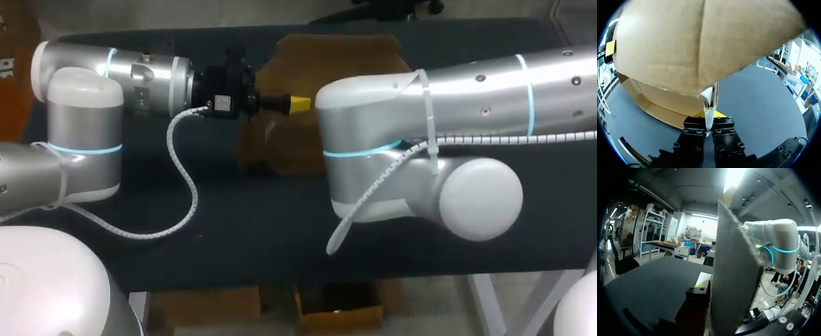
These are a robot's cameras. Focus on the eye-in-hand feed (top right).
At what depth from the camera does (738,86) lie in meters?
0.261

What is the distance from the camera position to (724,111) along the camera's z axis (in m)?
0.175

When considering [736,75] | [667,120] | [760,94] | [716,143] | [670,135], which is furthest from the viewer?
[736,75]

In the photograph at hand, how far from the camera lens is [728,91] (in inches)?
9.34

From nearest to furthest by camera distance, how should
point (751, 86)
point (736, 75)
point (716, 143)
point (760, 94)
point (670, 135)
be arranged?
point (716, 143), point (670, 135), point (760, 94), point (751, 86), point (736, 75)

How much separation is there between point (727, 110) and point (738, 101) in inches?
1.90

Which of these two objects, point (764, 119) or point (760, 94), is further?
point (760, 94)

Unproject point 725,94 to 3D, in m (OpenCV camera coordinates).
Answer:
(0.047, 0.032, 0.226)

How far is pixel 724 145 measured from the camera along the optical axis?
0.148 feet

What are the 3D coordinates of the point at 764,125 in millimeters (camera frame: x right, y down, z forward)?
(143, 109, 129)

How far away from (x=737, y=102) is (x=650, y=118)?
0.818ft

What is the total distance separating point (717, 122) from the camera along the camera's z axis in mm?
76

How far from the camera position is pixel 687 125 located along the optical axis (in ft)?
0.235

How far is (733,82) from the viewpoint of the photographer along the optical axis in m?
0.282

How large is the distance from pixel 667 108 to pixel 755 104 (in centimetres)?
24.3

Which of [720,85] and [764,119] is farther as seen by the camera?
[720,85]

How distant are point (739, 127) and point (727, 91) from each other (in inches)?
4.86

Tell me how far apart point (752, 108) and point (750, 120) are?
4.1cm

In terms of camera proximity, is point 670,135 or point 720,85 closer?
point 670,135

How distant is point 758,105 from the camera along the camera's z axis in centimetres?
18.7

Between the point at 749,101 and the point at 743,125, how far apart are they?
0.277 ft

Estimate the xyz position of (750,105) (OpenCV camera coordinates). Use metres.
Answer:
(0.122, 0.064, 0.189)

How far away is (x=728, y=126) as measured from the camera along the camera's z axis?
7.1 cm
